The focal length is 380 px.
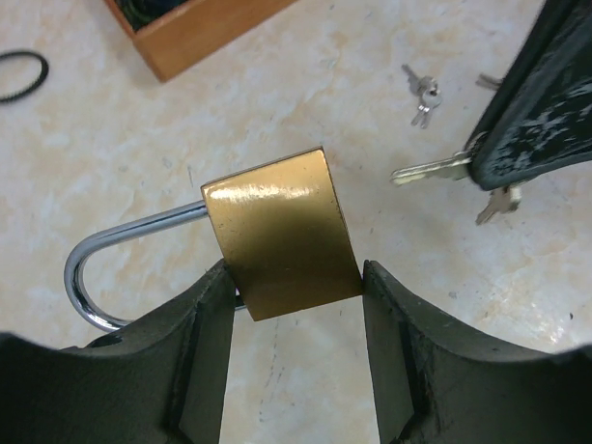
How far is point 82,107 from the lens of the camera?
1.097 feet

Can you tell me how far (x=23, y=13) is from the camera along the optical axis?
1.290ft

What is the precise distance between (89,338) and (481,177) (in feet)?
0.86

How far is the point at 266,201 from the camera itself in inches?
5.11

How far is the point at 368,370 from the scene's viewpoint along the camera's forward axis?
0.739 feet

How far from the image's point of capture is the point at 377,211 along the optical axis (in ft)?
0.85

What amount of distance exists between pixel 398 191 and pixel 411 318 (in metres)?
0.18

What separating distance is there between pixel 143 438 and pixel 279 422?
0.18m

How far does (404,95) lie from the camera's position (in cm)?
28.6

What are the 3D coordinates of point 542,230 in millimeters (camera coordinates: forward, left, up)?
(236, -156, -5)

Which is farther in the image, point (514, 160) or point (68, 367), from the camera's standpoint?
point (514, 160)

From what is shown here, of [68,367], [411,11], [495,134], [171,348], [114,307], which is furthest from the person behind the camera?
[411,11]

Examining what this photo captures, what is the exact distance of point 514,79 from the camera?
0.12 m

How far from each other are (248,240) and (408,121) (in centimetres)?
19.3

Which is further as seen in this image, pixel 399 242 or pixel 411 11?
pixel 411 11

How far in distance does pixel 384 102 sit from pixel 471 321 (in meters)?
0.17

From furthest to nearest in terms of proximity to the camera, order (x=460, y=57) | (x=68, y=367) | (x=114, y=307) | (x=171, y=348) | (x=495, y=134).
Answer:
(x=460, y=57), (x=114, y=307), (x=495, y=134), (x=171, y=348), (x=68, y=367)

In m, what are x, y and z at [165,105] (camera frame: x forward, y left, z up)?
(0.319, 0.111, 0.099)

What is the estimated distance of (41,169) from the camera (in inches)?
12.53

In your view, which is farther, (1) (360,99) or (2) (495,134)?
(1) (360,99)

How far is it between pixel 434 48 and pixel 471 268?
177mm

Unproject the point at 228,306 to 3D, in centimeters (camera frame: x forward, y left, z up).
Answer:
(12.8, 2.3, -2.9)

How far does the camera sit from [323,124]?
0.29 metres
